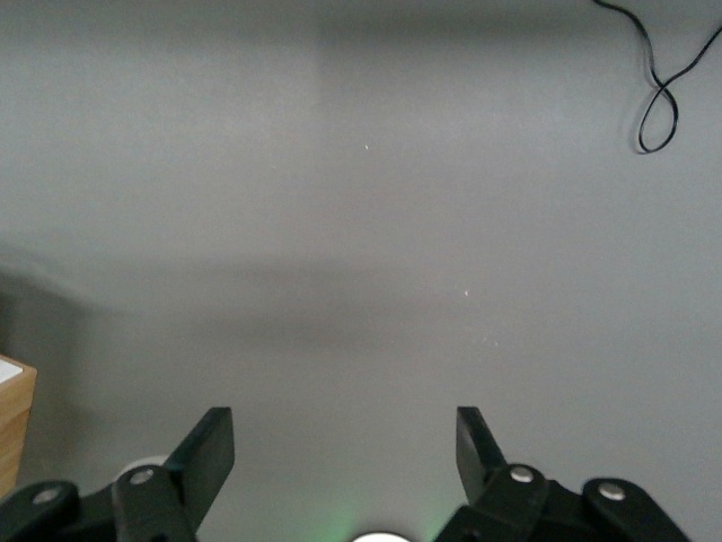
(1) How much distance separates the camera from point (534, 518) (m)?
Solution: It's 0.093 m away.
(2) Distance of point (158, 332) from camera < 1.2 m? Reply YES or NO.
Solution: YES.
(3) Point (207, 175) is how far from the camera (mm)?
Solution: I'd estimate 597 mm.
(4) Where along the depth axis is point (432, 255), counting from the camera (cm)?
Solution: Estimated at 59.3 cm.
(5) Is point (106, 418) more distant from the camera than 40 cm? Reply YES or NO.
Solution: YES.
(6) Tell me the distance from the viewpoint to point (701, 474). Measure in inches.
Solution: Close to 24.9 in.
